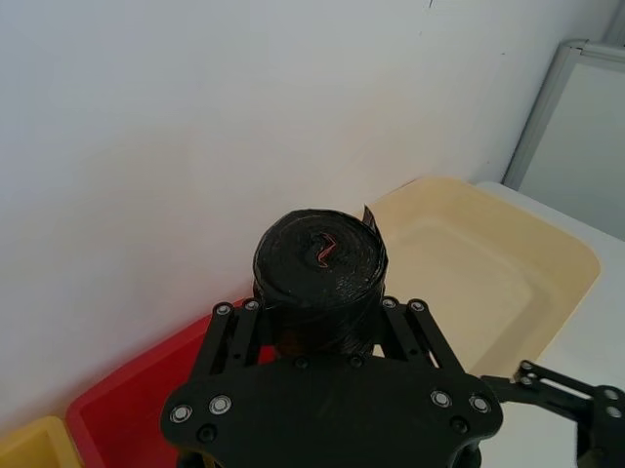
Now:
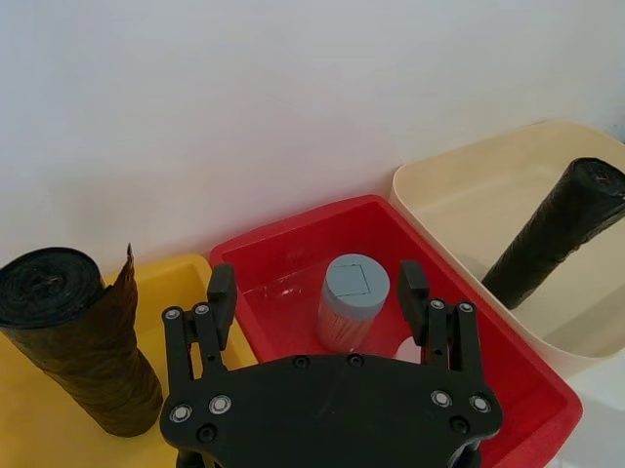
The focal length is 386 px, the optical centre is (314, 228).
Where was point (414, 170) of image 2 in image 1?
hidden
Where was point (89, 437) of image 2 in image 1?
out of view
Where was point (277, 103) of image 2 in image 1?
[105, 252]
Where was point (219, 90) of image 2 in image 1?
[27, 262]
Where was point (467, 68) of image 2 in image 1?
[310, 164]
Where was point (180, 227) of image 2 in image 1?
[26, 393]
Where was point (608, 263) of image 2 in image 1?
[489, 306]
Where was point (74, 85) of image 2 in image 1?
out of view
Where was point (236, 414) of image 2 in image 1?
on the gripper
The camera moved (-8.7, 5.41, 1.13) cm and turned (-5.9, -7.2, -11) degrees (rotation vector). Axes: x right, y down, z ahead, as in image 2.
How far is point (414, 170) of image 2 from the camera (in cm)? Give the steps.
In image 1: hidden, so can't triangulate
Estimated depth ~ 42.6 cm
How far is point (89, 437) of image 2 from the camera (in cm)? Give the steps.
In image 1: out of view, so can't triangulate
Estimated depth ~ 27.4 cm
